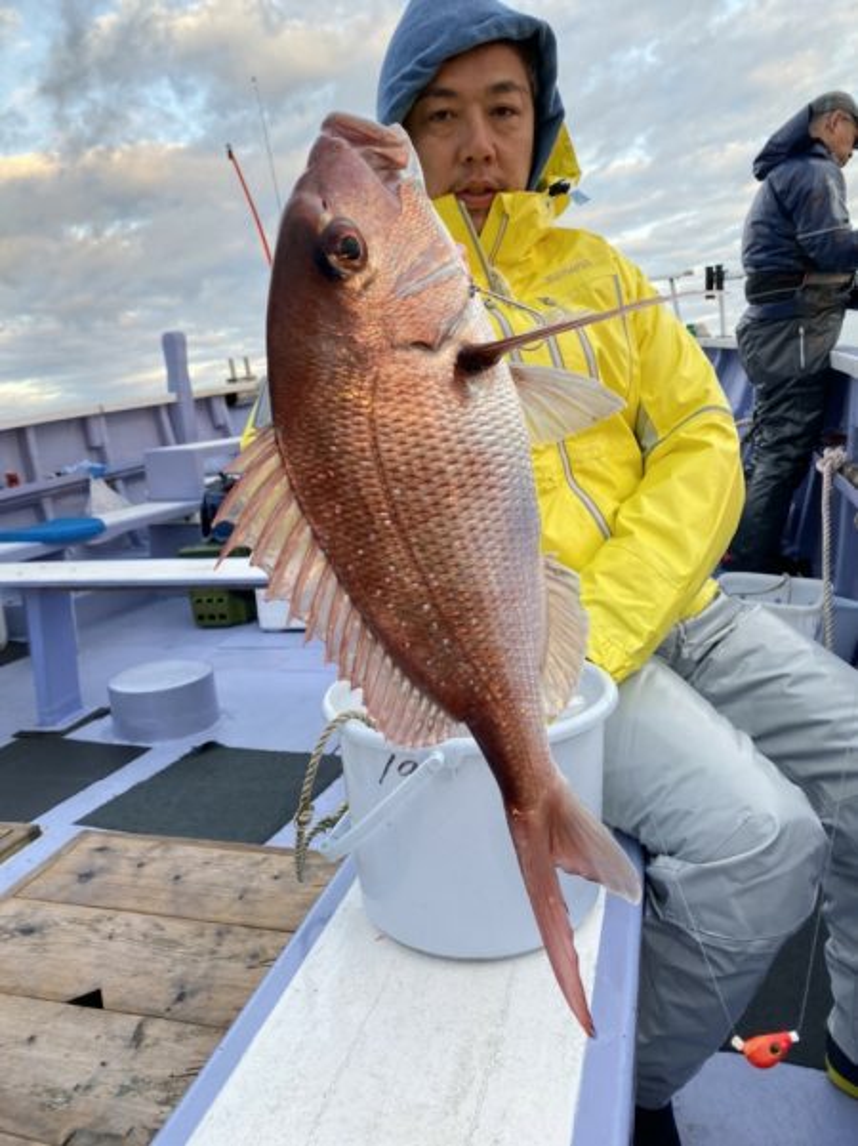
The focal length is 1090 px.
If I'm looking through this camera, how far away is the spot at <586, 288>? 1.36 m.
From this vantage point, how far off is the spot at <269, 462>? 0.84 m.
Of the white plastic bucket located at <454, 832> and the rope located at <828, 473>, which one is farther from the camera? The rope.
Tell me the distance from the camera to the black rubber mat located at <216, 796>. 2.04 m.
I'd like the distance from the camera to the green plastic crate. 3.09 m.
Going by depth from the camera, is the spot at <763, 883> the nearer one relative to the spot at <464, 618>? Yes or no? No.
